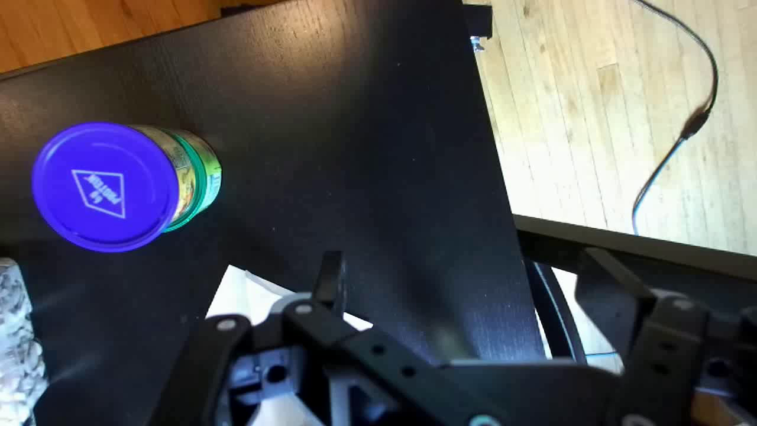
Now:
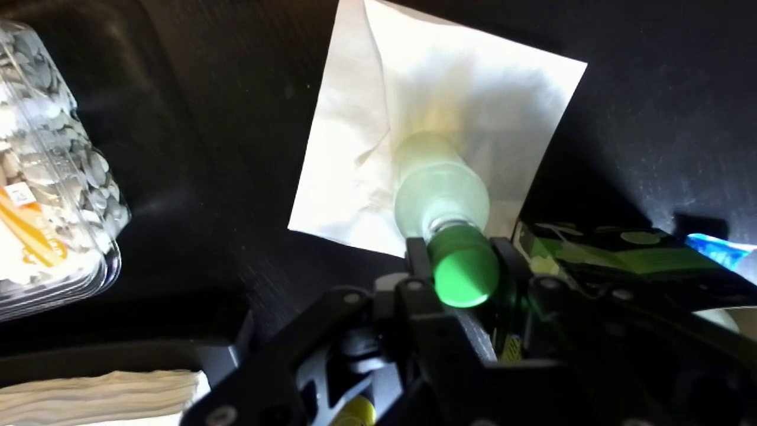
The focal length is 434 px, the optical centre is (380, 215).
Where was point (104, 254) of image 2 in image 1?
[22, 423]
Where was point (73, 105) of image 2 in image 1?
[29, 309]
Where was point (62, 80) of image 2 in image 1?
[26, 294]
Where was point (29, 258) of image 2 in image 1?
out of view
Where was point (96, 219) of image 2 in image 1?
[23, 397]
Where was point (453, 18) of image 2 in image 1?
[295, 290]
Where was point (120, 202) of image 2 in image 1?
[43, 376]
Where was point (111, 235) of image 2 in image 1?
[30, 406]
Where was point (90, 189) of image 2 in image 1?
[25, 376]
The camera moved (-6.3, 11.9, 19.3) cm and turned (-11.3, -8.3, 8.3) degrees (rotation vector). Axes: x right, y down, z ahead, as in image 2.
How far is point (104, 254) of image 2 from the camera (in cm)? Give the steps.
In image 1: (22, 423)
Lens distortion: small
Without the rotation = (22, 423) rotated by (11.3, 8.3, -8.3) degrees = (159, 349)
Shift in y = 349 - 254 = 95 px
Pixels from centre = 349 - 215 = 134 px
Depth = (focal length * move down - pixels from centre * move ahead) / shift = (434 * 11.9 - 134 * 19.3) / 95 = (5164.6 - 2586.2) / 95 = 2578.4 / 95 = 27.1 cm
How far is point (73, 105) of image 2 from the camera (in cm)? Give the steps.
In image 1: (29, 309)
Lens distortion: small
Without the rotation = (29, 309) rotated by (11.3, 8.3, -8.3) degrees = (140, 257)
Shift in y = 257 - 105 = 152 px
Pixels from centre = 257 - 215 = 42 px
Depth = (focal length * move down - pixels from centre * move ahead) / shift = (434 * 11.9 - 42 * 19.3) / 152 = (5164.6 - 810.6) / 152 = 4354 / 152 = 28.6 cm
